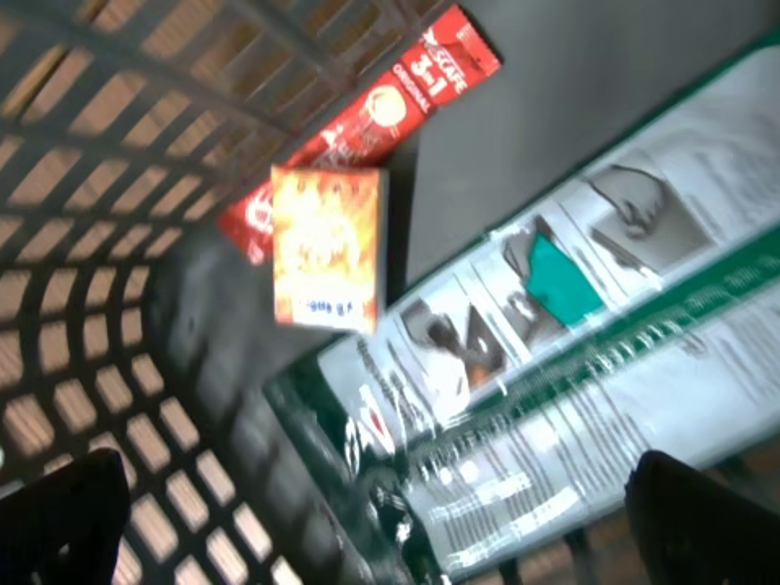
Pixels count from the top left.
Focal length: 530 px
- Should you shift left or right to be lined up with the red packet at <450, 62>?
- right
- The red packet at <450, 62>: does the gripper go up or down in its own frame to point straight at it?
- up
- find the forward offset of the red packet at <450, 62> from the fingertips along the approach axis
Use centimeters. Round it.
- approximately 19 centimeters
